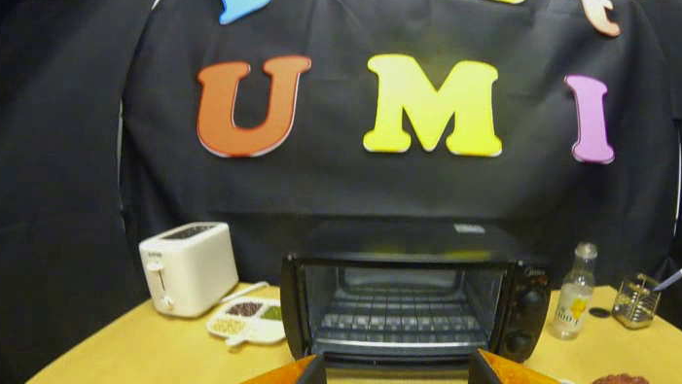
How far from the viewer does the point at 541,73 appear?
63.6 cm

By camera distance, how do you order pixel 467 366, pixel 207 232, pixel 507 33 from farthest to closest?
pixel 507 33
pixel 207 232
pixel 467 366

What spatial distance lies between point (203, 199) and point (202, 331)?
387 millimetres

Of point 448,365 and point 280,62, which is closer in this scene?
point 448,365

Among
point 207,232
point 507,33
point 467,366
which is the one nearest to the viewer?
point 467,366

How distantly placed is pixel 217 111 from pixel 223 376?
66.7 cm

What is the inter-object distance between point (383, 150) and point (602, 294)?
650 millimetres

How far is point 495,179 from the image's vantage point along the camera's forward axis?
658mm

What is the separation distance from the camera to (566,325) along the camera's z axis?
34.9 cm

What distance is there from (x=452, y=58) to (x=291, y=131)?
45.2cm

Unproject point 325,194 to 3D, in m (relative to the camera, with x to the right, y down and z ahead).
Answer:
(-0.036, 0.007, 0.708)

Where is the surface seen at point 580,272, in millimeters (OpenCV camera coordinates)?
(362, 133, 356)

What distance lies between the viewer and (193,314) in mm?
492

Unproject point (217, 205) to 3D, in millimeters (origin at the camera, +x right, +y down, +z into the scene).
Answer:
(-311, 30, 736)

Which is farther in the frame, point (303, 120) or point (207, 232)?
point (303, 120)

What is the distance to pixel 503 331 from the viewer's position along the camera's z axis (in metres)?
0.309

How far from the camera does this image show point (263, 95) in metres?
0.734

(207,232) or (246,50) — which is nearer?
(207,232)

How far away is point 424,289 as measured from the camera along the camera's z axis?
529 mm

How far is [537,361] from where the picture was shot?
31.8cm

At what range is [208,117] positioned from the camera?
2.415 ft

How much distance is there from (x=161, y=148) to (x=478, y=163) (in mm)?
812
